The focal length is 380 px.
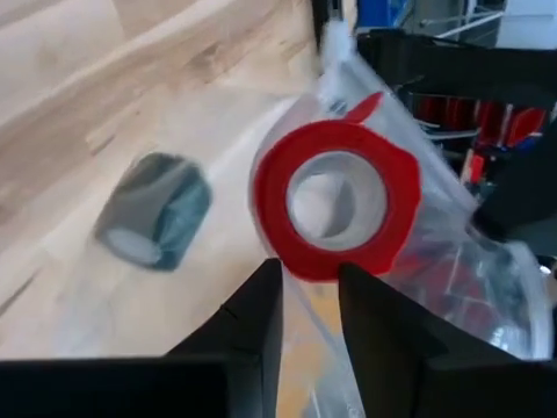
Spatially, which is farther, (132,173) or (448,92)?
(448,92)

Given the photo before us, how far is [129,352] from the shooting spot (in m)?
0.40

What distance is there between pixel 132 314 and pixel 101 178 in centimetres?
15.3

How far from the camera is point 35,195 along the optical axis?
0.906ft

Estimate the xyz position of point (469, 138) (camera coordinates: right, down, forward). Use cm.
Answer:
(199.4, -73.3, 391.6)

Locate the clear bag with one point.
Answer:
(448, 267)

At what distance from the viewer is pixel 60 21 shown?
26.5 centimetres

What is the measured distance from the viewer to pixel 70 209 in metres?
0.30

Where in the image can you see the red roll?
(335, 200)

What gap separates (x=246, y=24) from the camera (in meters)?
0.45

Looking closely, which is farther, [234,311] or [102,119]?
[102,119]

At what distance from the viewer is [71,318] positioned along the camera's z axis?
326 mm

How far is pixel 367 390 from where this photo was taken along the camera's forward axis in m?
0.08

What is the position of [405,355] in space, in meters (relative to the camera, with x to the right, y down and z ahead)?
(0.021, 0.025, 0.063)

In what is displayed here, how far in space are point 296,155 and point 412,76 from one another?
20.63 inches

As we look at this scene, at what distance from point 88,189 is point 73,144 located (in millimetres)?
40

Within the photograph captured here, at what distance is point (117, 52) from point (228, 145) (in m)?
0.18

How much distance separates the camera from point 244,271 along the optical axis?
57.5 centimetres

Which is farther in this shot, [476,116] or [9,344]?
[476,116]
